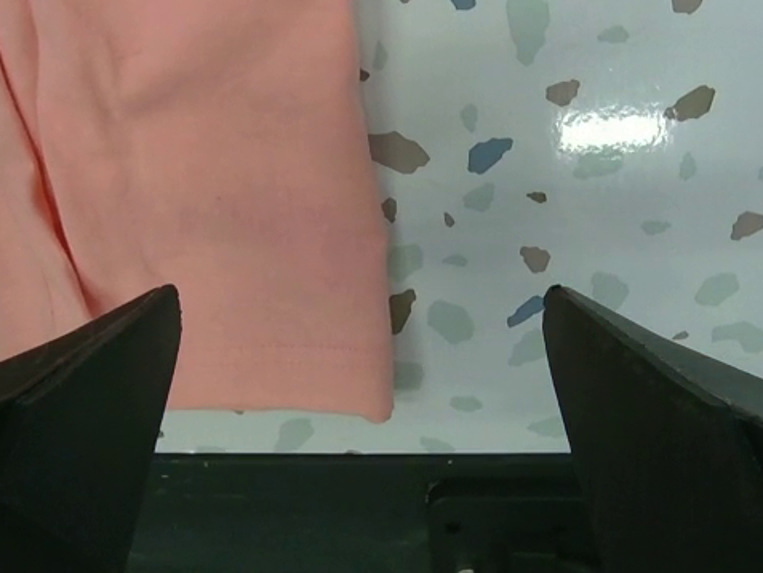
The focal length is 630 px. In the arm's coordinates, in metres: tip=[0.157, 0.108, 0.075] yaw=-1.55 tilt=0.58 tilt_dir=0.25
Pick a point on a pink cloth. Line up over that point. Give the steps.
Pink cloth: at (103, 104)
Where the gripper would land: (390, 220)
Gap right in the image ≈ -0.096 m
Gap up in the image ≈ 0.037 m
Image right, in the arm's axes = (cos(yaw), sin(yaw)) = (cos(-1.55), sin(-1.55)) = (0.021, -1.000)
Image up, in the arm's axes = (-sin(yaw), cos(yaw)) = (1.000, 0.021)
Move = gap right × image right + gap up × image up = -0.096 × (0.021, -1.000) + 0.037 × (1.000, 0.021) = (0.035, 0.097) m
Goal = tip + move = (0.157, 0.108) + (0.035, 0.097) = (0.192, 0.205) m
Length of the move = √(0.035² + 0.097²) = 0.103 m
Lined up before the move (within 0.02 m)? 0.103 ≥ 0.02, so no
